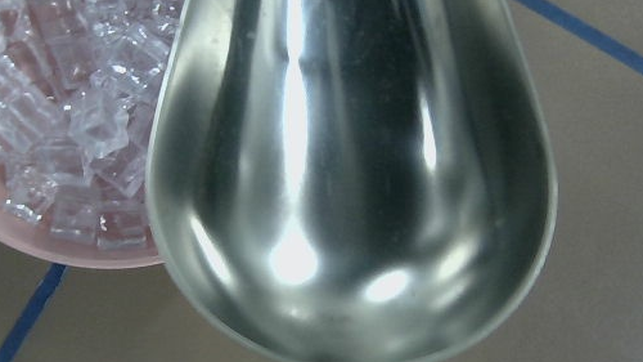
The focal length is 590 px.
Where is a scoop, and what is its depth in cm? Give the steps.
Pixel: (351, 188)
Edge pixels: (154, 234), (551, 234)
Size in pixels = 551 - 154 = 397 px
Real size ≈ 9.1 cm
Distance = focal length × real size / size in pixels = 590 × 9.1 / 397 = 13.5 cm
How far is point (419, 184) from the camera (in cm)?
13.5
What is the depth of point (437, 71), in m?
0.144
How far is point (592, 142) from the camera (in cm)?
36.0
